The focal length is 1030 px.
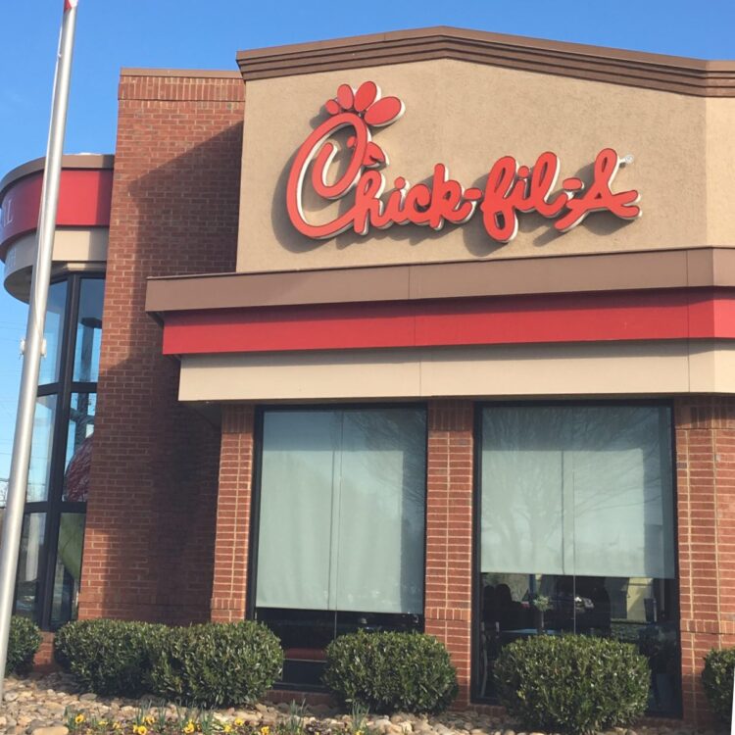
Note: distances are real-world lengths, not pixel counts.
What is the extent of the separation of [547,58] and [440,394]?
189 inches

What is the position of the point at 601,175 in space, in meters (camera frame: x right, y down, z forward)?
(3.01, -2.47, 13.23)

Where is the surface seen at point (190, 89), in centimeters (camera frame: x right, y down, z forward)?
(-308, -483, 1784)

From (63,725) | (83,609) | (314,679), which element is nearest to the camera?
(63,725)

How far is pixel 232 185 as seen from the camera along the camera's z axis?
57.1 feet

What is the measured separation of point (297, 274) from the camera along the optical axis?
13898 millimetres

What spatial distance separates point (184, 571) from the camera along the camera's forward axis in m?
16.5

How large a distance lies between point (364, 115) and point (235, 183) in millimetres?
3742

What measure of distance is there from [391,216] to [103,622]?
277 inches

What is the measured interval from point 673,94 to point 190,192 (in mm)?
8121

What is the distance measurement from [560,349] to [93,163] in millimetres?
9596

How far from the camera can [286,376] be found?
1396 centimetres

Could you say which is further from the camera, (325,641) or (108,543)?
(108,543)

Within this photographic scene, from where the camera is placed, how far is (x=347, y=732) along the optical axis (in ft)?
35.9

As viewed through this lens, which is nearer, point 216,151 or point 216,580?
point 216,580

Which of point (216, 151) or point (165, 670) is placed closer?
point (165, 670)

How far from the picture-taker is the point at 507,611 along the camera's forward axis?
514 inches

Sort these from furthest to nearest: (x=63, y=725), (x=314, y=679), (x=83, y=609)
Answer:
(x=83, y=609) → (x=314, y=679) → (x=63, y=725)

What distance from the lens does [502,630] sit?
1299cm

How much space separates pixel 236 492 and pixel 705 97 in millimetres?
8105

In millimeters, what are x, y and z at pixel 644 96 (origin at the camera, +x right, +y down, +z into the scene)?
(3635, -3558, 13477)

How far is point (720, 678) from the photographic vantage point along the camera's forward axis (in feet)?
37.0

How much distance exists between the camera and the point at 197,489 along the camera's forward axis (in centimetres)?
1689
